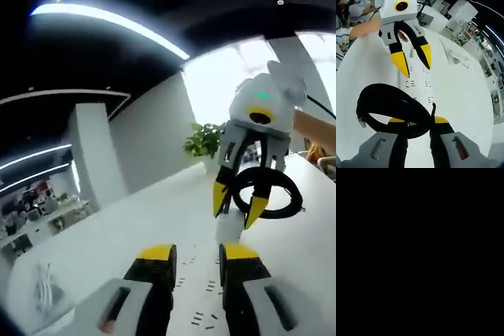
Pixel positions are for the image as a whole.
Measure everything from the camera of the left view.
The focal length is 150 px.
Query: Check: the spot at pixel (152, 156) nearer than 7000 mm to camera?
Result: Yep.
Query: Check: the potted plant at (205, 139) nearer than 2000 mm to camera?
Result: Yep.
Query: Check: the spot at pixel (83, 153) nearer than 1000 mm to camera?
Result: Nope.
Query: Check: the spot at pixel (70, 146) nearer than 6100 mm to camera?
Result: Yep.
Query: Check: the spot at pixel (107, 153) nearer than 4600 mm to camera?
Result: Yep.
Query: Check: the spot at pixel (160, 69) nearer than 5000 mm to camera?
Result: Yep.
